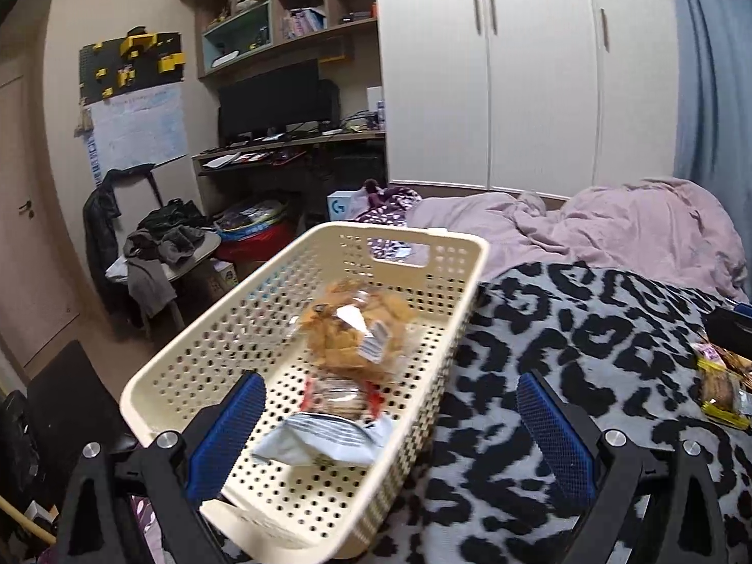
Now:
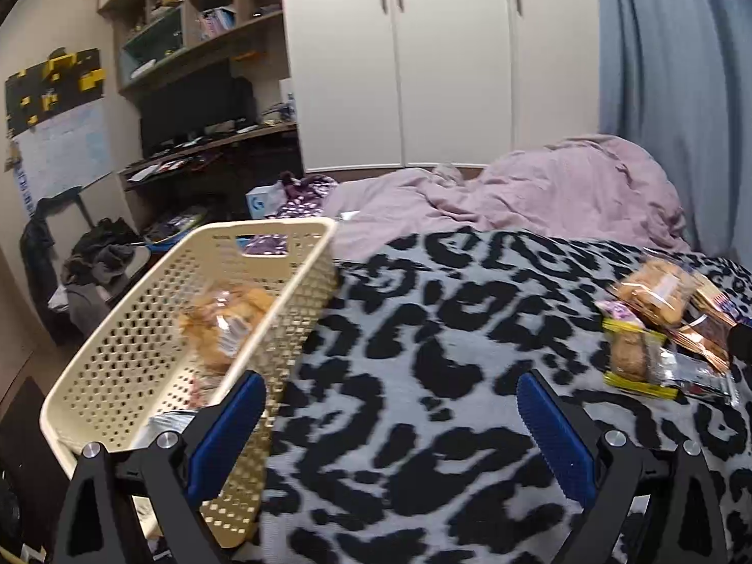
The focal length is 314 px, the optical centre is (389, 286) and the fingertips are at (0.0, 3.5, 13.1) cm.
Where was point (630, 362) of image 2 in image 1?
[720, 396]
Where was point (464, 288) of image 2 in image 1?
[590, 320]
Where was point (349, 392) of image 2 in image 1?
[509, 406]
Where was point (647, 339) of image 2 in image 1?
[731, 378]
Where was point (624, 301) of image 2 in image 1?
[712, 344]
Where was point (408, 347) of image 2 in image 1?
[554, 368]
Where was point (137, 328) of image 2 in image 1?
[251, 317]
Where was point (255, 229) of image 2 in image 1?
[388, 234]
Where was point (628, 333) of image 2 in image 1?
[718, 372]
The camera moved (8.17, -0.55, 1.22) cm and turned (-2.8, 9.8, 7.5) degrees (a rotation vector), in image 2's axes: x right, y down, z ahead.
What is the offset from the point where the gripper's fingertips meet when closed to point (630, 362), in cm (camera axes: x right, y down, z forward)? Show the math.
In image 1: (720, 396)
Lens distortion: too large to triangulate
Estimated depth ≈ 15.8 cm
Right of the camera ≈ 16.1 cm
Down from the camera ≈ 5.1 cm
From the fingertips = (right, down, depth) − fingertips = (16.1, 5.1, 15.8) − (0.0, 3.5, 13.1) = (16.1, 1.6, 2.7) cm
Is that point where the fingertips would close? no
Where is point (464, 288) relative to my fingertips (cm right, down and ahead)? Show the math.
In image 1: (590, 320)
Lens distortion: too large to triangulate
Estimated depth ≈ 27.0 cm
Right of the camera ≈ 6.7 cm
Down from the camera ≈ 0.2 cm
From the fingertips = (right, down, depth) − fingertips = (6.7, 0.2, 27.0) − (0.0, 3.5, 13.1) = (6.7, -3.3, 13.9) cm
Is that point where the fingertips would close? no
